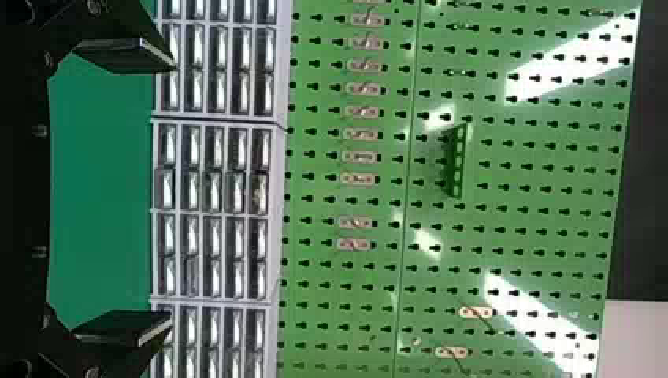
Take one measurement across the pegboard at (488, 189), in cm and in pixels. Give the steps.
True size ≈ 76.4 cm
Edges: (287, 189), (618, 189)
Apparent size = 618 - 287 = 331 px
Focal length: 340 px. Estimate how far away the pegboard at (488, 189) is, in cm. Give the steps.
Distance = focal length × true size / apparent size = 340 × 76.4 / 331 = 78.5 cm
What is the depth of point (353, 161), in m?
0.766
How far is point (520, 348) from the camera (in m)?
0.807
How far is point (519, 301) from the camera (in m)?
0.798
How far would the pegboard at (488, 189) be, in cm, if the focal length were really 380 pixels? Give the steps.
Distance = focal length × true size / apparent size = 380 × 76.4 / 331 = 87.7 cm
